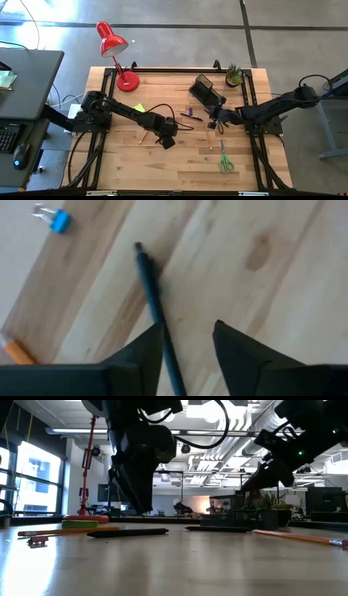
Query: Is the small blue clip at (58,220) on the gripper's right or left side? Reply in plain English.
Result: The side of the gripper that the small blue clip at (58,220) is on is the left.
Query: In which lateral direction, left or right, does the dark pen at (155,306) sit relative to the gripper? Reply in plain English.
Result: Aligning the TCP with the dark pen at (155,306) requires a shift to the left.
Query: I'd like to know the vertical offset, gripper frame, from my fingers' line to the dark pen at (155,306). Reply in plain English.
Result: In the wrist view, the vertical jog that puts the tool tip in line with the dark pen at (155,306) is 0.4 cm up.
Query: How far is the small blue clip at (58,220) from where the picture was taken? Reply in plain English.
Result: In camera coordinates, the small blue clip at (58,220) has a depth of 12.2 cm.
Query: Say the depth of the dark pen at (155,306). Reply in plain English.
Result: The camera is separated from the dark pen at (155,306) by 13.7 cm.
